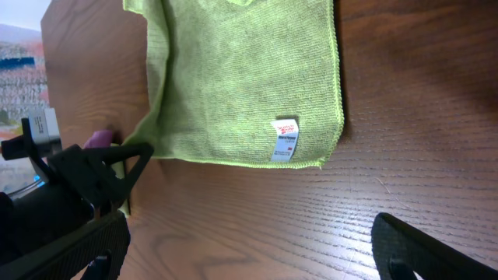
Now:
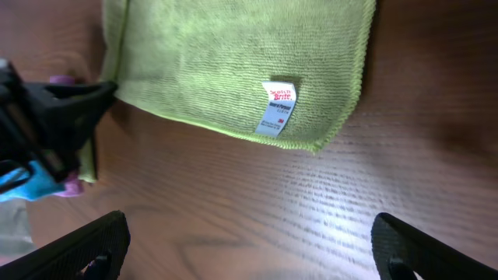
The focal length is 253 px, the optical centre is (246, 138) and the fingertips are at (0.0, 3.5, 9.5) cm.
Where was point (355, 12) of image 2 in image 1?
[326, 63]
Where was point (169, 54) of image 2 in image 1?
[196, 111]
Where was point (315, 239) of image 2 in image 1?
[309, 253]
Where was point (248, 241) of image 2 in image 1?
[253, 258]
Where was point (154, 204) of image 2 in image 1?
[178, 232]
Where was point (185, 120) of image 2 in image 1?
[211, 161]
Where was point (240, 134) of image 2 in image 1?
[259, 164]
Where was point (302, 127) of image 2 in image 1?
[307, 150]
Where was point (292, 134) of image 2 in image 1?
[300, 157]
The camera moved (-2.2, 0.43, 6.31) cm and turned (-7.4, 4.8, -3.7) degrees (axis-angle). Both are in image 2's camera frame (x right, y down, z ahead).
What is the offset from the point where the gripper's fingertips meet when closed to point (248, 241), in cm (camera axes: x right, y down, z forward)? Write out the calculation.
In image 1: (253, 258)
Lens distortion: small
With the camera's turn undone = (253, 258) rotated by (7.4, -4.8, 3.7) degrees = (226, 220)
Parallax in x = 226 - 248 = -22 px
Pixels from centre = 226 - 246 = -20 px
Depth = (focal length · move right - pixels from centre · move ahead) / parallax = (253 · (-2.2) - (-20) · 6.31) / (-22) = (-556.6 - (-126.2)) / (-22) = -430.4 / (-22) = 19.6 cm
Right of the camera = (x - centre x) · depth / focal length = (248 - 246) · 19.6 / 253 = 0.2 cm
Down from the camera = (y - centre y) · depth / focal length = (241 - 138) · 19.6 / 253 = 8.0 cm
From the fingertips = (right, down, depth) - fingertips = (0.2, 8.0, 19.6) - (0.0, 3.5, 9.5) = (0.2, 4.5, 10.1) cm
Between the fingers? no
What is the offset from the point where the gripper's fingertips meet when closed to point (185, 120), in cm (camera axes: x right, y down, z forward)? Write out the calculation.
In image 1: (211, 161)
Lens distortion: small
With the camera's turn undone = (211, 161) rotated by (7.4, -4.8, 3.7) degrees = (189, 125)
Parallax in y = 125 - 120 = 5 px, too small to triangulate
Depth ≈ 21.5 cm
Right of the camera = (x - centre x) · depth / focal length = (185 - 246) · 21.5 / 253 = -5.2 cm
Down from the camera = (y - centre y) · depth / focal length = (120 - 138) · 21.5 / 253 = -1.5 cm
From the fingertips = (right, down, depth) - fingertips = (-5.2, -1.5, 21.5) - (0.0, 3.5, 9.5) = (-5.2, -5.0, 12.0) cm
Between the fingers? no
